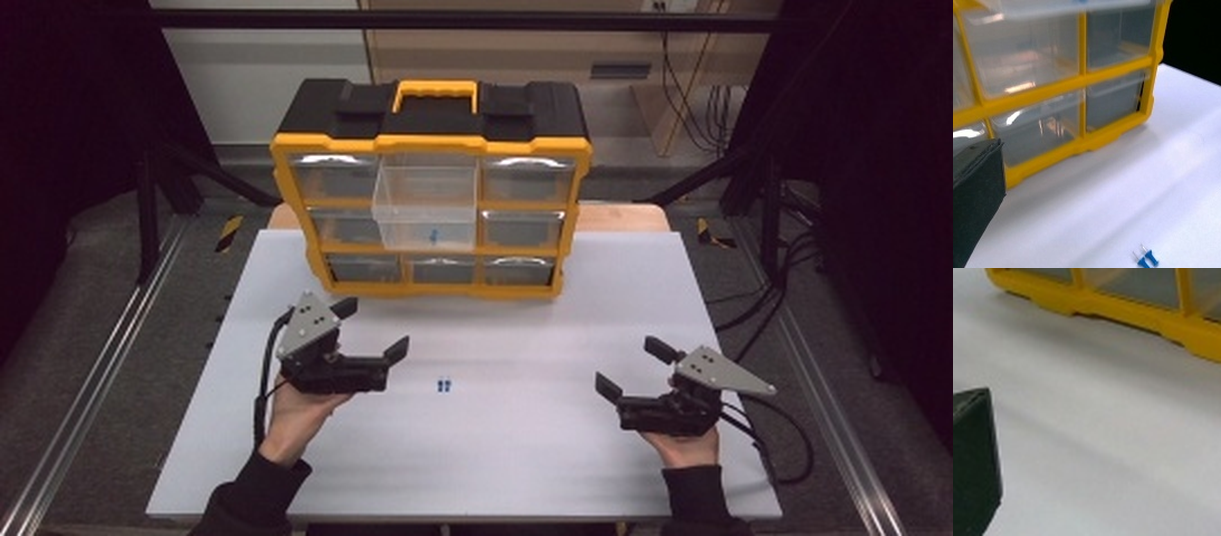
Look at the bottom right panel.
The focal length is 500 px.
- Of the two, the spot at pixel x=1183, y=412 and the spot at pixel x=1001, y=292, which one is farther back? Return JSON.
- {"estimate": "spot at pixel x=1001, y=292"}
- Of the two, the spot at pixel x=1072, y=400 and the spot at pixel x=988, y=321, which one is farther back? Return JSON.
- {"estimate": "spot at pixel x=988, y=321"}
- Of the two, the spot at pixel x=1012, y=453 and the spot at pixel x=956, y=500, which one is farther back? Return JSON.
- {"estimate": "spot at pixel x=1012, y=453"}
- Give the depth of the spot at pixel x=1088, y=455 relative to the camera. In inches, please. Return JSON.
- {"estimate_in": 11.7}
